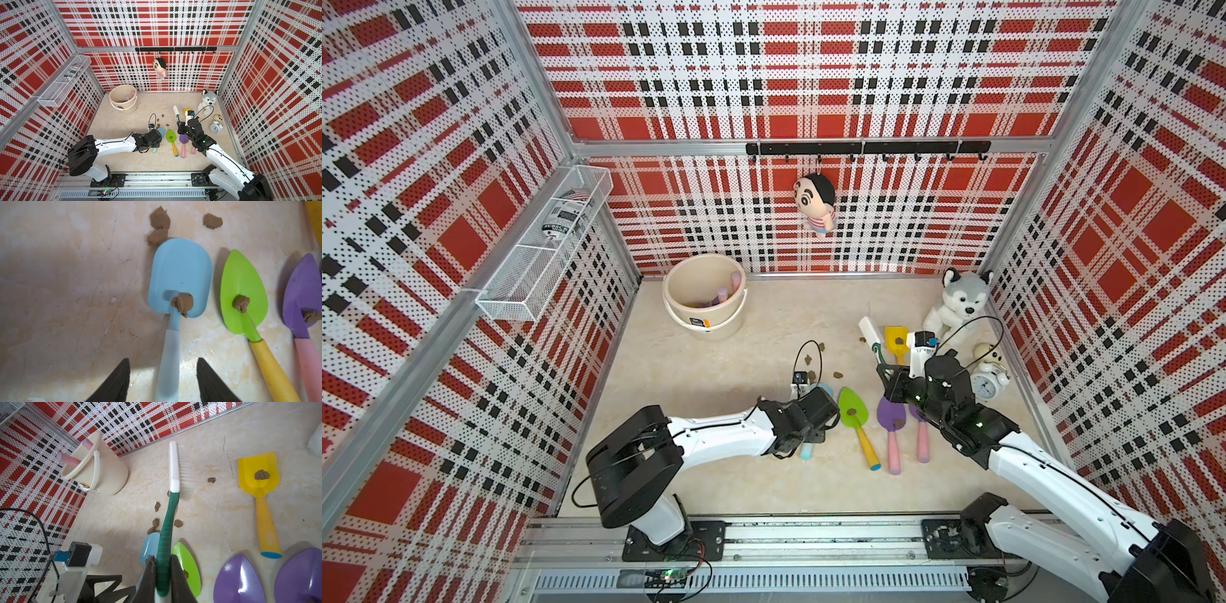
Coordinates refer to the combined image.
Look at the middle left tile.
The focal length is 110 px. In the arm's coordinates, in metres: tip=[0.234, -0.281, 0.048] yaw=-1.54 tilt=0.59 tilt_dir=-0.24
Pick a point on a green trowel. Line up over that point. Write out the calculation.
Green trowel: at (243, 291)
Spot straight below the gripper: (156, 348)
Error right in the image ≈ 0.117 m
Error up in the image ≈ 0.066 m
Image right, in the arm's axes = (cos(yaw), sin(yaw)) = (cos(-1.54), sin(-1.54)) = (0.031, -1.000)
Image up, in the arm's axes = (-sin(yaw), cos(yaw)) = (1.000, 0.031)
Move = error right * image right + error up * image up = 0.117 * (0.031, -1.000) + 0.066 * (1.000, 0.031) = (0.070, -0.115) m
New position = tip + move = (0.234, -0.281) + (0.070, -0.115) = (0.304, -0.396) m
Distance to move = sqrt(0.070^2 + (-0.115)^2) = 0.135 m
Lined up to begin with (within 0.02 m)? 0.135 >= 0.02, so no
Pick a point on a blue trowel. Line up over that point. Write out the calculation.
Blue trowel: at (180, 277)
Spot straight below the gripper: (156, 348)
Error right in the image ≈ 0.027 m
Error up in the image ≈ 0.080 m
Image right, in the arm's axes = (cos(yaw), sin(yaw)) = (cos(-1.54), sin(-1.54)) = (0.031, -1.000)
Image up, in the arm's axes = (-sin(yaw), cos(yaw)) = (1.000, 0.031)
Move = error right * image right + error up * image up = 0.027 * (0.031, -1.000) + 0.080 * (1.000, 0.031) = (0.081, -0.025) m
New position = tip + move = (0.234, -0.281) + (0.081, -0.025) = (0.315, -0.306) m
Distance to move = sqrt(0.081^2 + (-0.025)^2) = 0.085 m
Lined up to begin with (within 0.02 m)? 0.085 >= 0.02, so no
